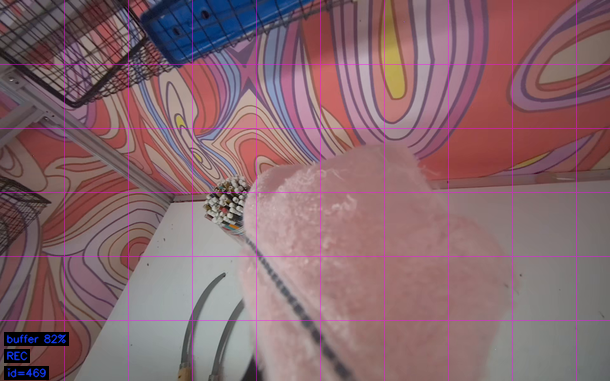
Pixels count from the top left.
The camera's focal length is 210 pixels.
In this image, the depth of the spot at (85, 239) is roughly 0.579 m.
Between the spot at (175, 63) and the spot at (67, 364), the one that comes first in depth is the spot at (175, 63).
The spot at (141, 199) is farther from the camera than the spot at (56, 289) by 0.186 m.
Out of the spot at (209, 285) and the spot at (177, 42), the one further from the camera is the spot at (209, 285).
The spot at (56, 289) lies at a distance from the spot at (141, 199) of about 0.283 m.
